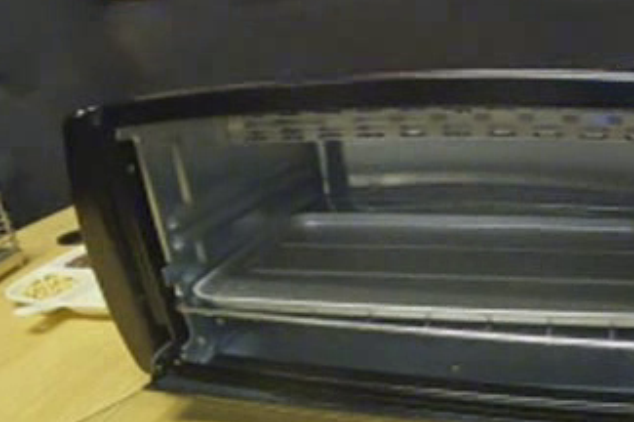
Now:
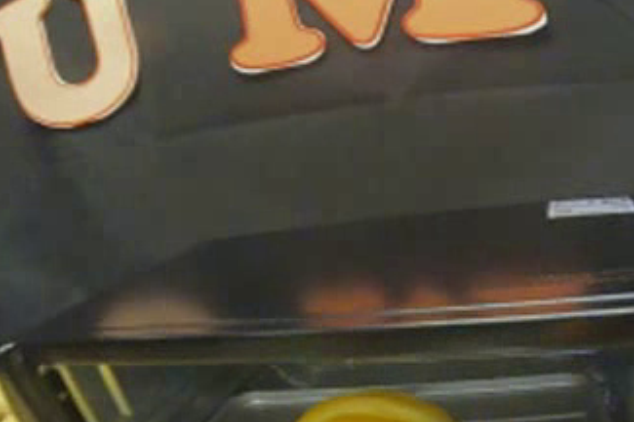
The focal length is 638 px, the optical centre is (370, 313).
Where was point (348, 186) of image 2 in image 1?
[412, 72]
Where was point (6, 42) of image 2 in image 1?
out of view
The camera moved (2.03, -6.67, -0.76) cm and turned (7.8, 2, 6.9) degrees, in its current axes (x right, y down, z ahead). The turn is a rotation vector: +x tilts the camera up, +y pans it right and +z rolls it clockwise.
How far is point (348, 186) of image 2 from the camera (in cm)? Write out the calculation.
Match in image 1: (412, 72)
Lens distortion: too large to triangulate
Depth by eye: about 88.2 cm
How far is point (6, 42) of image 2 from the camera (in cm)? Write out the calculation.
Match in image 1: out of view, so can't triangulate
Depth by eye: about 90.2 cm
